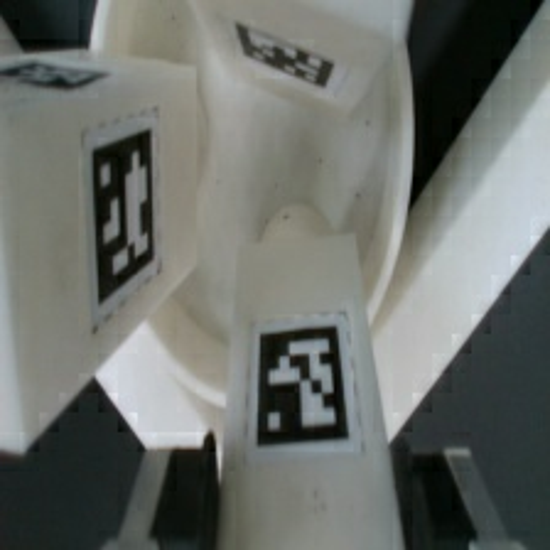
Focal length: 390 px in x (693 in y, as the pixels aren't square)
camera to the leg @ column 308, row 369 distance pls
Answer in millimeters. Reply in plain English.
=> From the lens, the leg @ column 308, row 369 is about 77 mm away.
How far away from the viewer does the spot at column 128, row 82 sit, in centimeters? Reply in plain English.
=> The camera sees the spot at column 128, row 82 at a depth of 9.3 cm.
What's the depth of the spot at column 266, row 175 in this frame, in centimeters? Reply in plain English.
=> The z-distance from the camera to the spot at column 266, row 175 is 14.3 cm.
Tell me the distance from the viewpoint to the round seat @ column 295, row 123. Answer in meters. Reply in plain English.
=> Looking through the camera, the round seat @ column 295, row 123 is about 0.139 m away.
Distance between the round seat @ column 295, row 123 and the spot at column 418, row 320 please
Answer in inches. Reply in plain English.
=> As the crow flies, the round seat @ column 295, row 123 to the spot at column 418, row 320 is 2.2 in.
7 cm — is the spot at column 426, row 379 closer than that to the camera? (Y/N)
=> N.
